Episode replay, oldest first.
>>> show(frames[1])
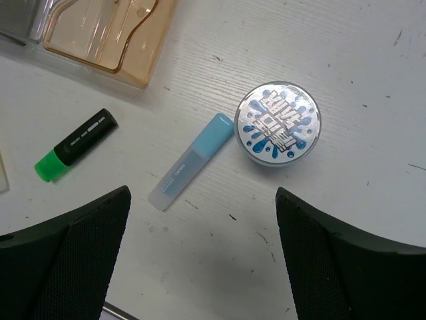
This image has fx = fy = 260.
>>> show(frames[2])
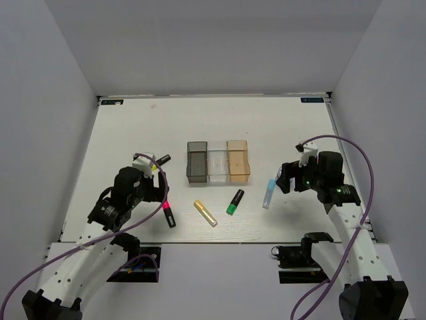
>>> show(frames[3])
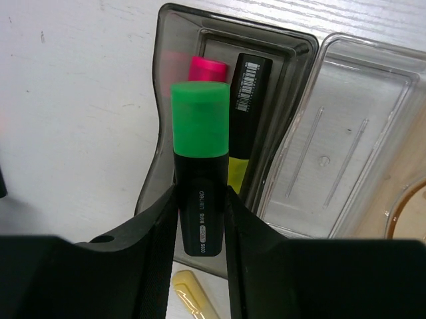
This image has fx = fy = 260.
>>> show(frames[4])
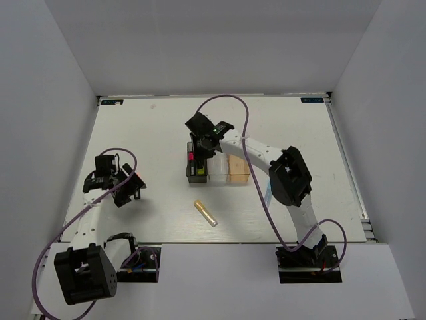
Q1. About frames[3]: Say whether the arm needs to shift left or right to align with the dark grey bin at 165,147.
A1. left

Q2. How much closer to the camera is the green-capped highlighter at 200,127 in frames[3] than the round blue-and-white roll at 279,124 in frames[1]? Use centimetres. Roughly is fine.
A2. 8 cm

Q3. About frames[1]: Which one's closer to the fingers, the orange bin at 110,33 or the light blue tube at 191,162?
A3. the light blue tube

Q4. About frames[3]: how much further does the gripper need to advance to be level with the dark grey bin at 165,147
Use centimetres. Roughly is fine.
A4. 5 cm

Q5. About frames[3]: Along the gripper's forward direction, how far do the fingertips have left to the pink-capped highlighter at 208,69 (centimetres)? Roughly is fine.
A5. 8 cm

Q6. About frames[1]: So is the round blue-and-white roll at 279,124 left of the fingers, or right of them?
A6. right

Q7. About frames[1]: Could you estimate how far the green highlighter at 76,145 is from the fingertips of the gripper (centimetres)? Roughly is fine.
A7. 20 cm

